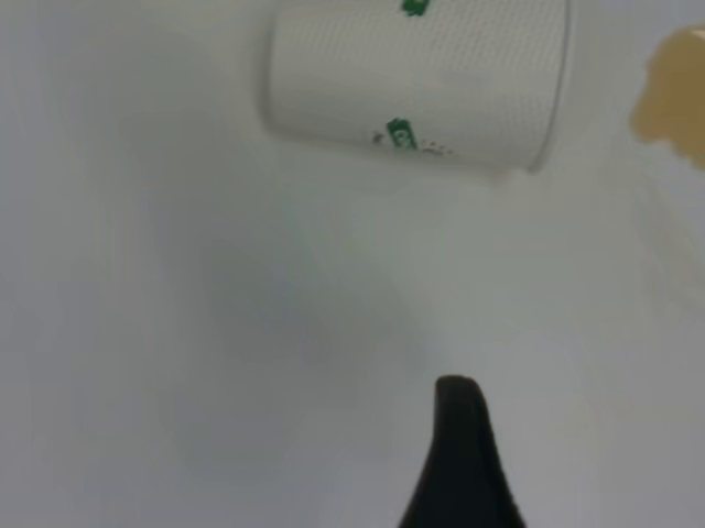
Operator: Tell me how far it is between the surface at x=163, y=26 and the surface at x=570, y=477. Give it in mm. No need to be exact. Leave out the unit.
Robot: 309
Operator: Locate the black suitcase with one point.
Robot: no black suitcase in view
Operator: Depth reading at the white table @ x=220, y=330? Give it in mm. No need to be exact. Leave out the unit.
Robot: 340
Operator: Report the point-to-point distance between the tea stain @ x=674, y=94 and the surface at x=682, y=134. Give it in mm. No need to be exact. Leave out the unit.
Robot: 22
